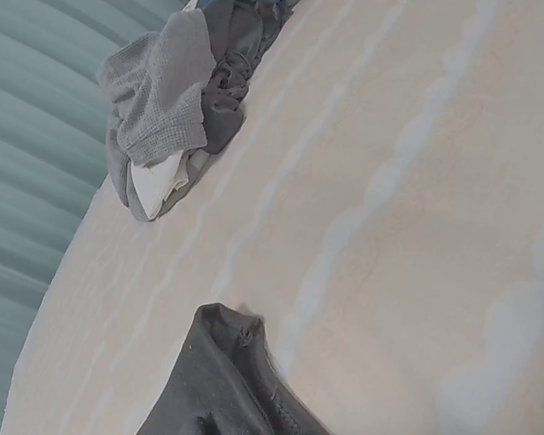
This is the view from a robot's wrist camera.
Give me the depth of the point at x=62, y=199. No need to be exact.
134 cm
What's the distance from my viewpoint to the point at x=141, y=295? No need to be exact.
28 cm
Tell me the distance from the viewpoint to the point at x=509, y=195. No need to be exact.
10 cm
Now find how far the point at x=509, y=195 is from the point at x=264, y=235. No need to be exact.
12 cm
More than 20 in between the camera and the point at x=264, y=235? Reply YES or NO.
NO
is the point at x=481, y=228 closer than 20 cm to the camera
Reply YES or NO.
YES
